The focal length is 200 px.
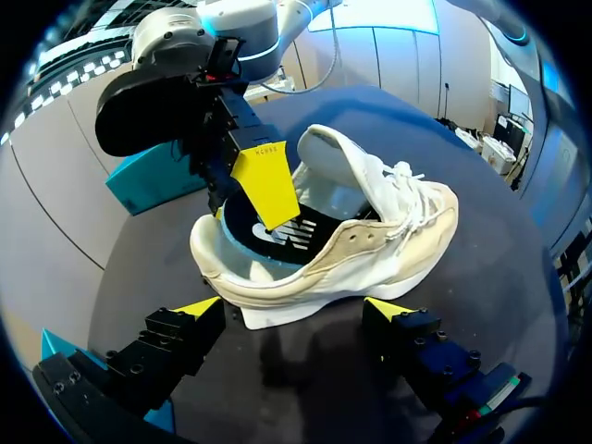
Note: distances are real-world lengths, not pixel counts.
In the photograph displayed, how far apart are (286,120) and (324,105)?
16.1 centimetres

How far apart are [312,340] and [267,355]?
0.049m

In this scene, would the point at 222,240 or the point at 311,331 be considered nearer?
the point at 222,240

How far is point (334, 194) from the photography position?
0.162 m

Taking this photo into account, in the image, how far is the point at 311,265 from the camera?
12.1 centimetres

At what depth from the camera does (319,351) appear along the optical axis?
16.3 centimetres

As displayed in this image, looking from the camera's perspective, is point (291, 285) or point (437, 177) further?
point (437, 177)

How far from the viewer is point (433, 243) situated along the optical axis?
0.149 metres

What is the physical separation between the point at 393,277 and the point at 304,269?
0.088 meters

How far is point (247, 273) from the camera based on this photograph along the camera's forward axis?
0.486 ft

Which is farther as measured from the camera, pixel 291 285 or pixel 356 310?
pixel 356 310

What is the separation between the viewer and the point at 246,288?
0.130 m

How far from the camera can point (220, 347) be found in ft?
0.593

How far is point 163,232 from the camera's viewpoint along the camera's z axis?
0.337 metres

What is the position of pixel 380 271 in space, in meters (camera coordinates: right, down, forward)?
(0.071, 0.037, 0.147)

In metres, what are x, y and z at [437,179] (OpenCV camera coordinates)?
(0.246, -0.081, 0.264)

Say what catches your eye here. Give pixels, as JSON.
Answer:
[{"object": "insole", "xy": [278, 236]}]

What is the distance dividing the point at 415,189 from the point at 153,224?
48.9 centimetres
